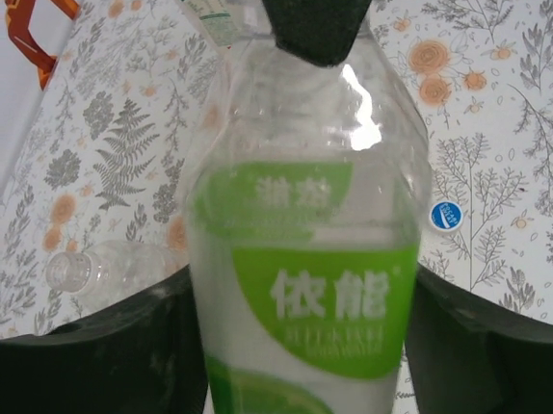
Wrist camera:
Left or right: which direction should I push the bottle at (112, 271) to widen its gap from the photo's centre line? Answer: left
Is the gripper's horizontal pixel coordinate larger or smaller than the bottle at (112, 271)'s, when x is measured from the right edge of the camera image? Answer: smaller
